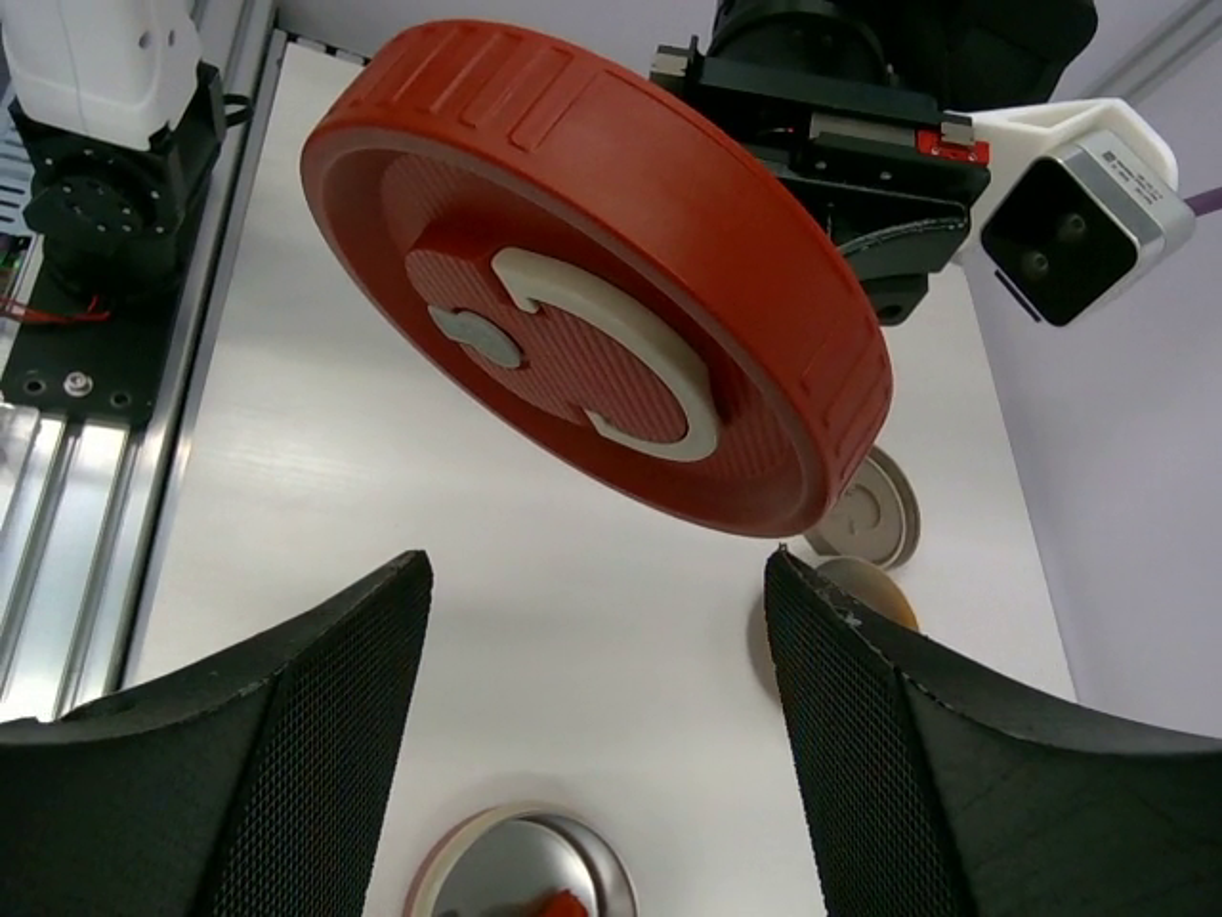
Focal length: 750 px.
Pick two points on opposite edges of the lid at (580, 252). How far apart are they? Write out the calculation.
Real size ~ 9.6 cm
Endpoints: (352, 85), (860, 457)
Size in the image = sqrt((860 - 352)**2 + (457 - 85)**2) = 630 px
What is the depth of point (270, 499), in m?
0.430
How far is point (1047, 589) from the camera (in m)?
0.675
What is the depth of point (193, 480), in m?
0.418
